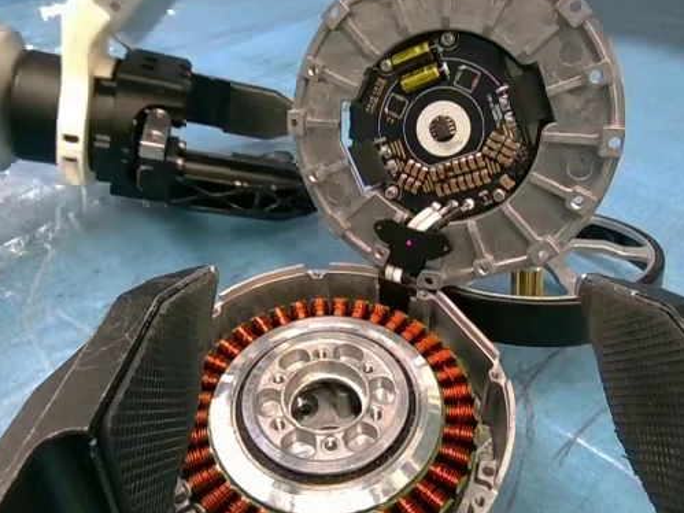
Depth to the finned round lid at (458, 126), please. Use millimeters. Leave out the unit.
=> 153
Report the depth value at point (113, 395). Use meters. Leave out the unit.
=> 0.065
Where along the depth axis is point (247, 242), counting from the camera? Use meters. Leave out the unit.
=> 0.237
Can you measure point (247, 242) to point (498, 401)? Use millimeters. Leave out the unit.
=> 134
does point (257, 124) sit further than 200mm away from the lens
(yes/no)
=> Yes
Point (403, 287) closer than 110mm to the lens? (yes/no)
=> No
